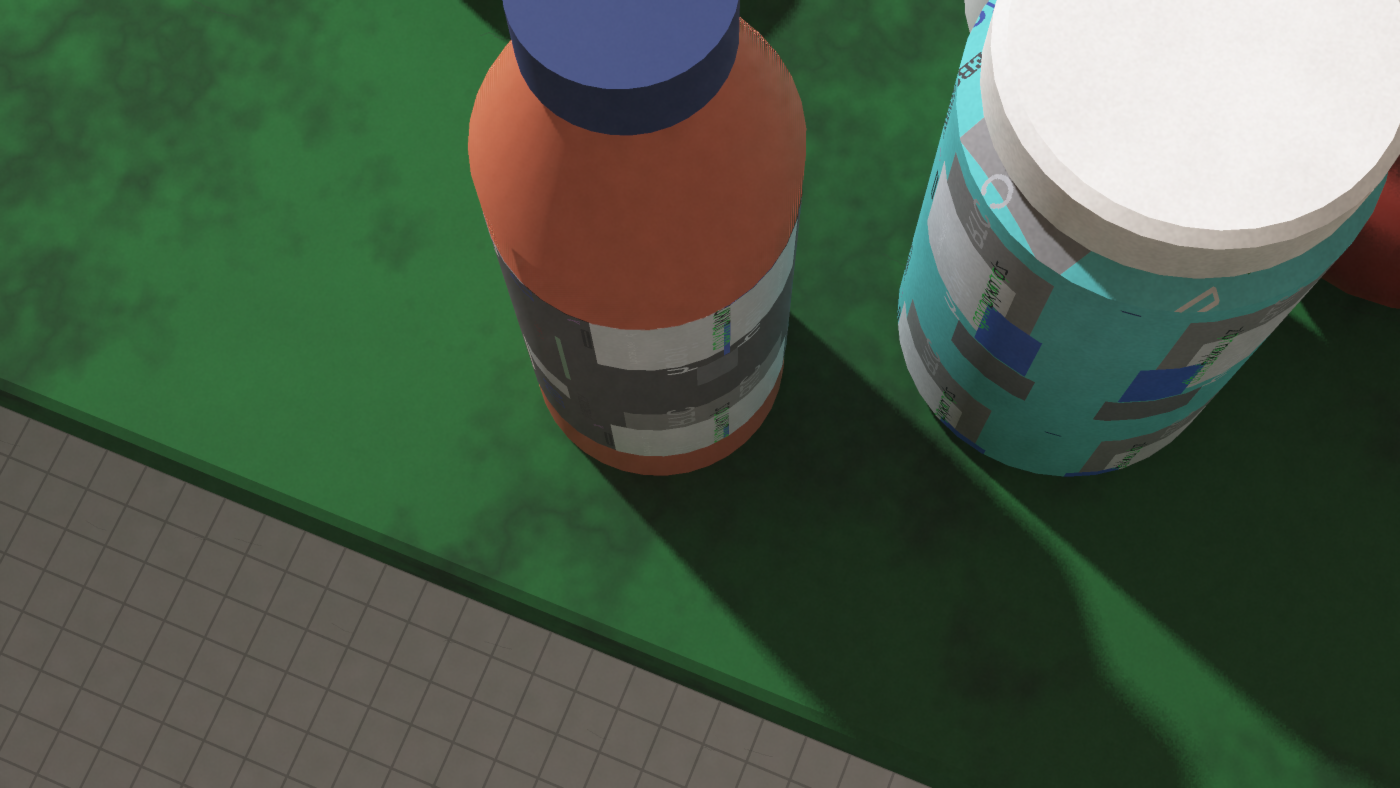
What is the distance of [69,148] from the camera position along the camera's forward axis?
1.240 ft

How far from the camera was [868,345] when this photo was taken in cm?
36.3

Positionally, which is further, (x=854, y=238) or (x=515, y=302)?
(x=854, y=238)

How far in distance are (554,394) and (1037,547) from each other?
10.1 cm

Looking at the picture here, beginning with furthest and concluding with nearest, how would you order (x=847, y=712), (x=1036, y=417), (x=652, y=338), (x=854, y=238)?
(x=854, y=238) → (x=847, y=712) → (x=1036, y=417) → (x=652, y=338)

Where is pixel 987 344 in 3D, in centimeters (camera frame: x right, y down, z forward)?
(4.9, -0.8, 30.1)

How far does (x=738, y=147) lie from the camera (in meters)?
0.245

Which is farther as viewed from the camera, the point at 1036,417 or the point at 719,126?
the point at 1036,417

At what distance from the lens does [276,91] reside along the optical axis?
382mm

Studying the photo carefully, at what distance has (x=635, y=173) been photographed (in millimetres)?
239

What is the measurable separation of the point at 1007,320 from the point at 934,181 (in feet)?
0.090

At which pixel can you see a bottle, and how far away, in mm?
(644, 219), 245 mm

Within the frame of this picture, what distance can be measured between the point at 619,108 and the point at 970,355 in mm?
110

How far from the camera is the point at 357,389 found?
361 millimetres

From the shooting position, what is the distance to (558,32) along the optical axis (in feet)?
0.721

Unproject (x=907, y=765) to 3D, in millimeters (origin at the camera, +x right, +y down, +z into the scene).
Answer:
(41, 73, 347)

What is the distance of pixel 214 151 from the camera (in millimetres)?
377

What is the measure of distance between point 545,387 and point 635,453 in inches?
0.86
